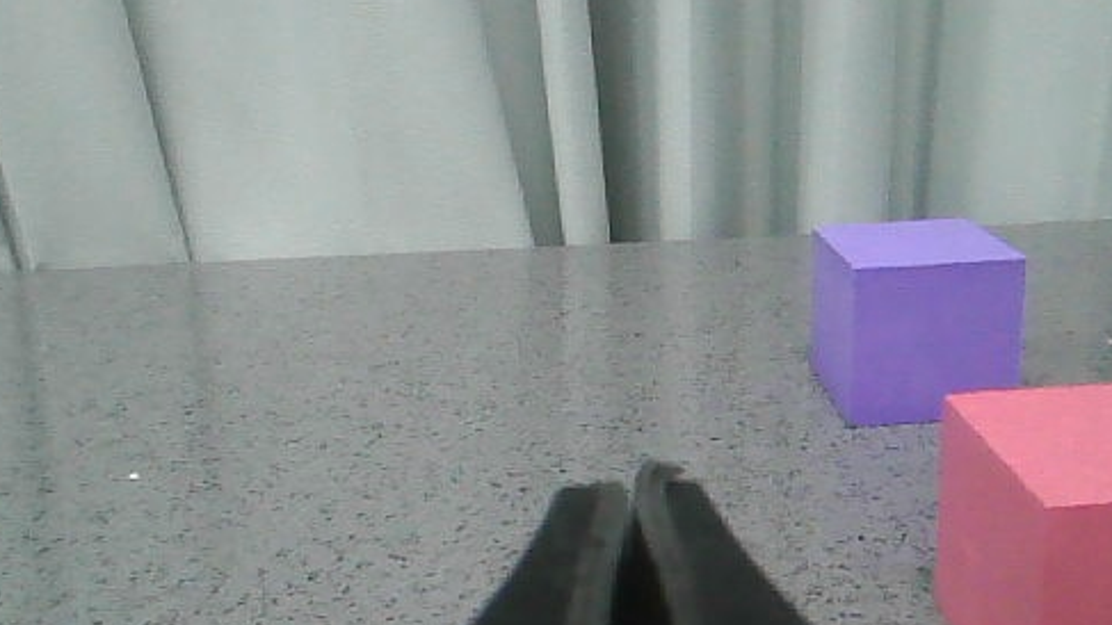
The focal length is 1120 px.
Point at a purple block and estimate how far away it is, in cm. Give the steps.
Position in the image: (914, 299)
Opposite edges: (814, 321), (1021, 321)
Size in pixels = 1021 - 814 = 207 px
True size ≈ 7.8 cm
Depth = focal length · true size / size in pixels = 1120 · 7.8 / 207 = 42.2 cm
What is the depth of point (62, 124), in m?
0.621
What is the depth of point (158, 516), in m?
0.360
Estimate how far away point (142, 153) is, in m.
0.633
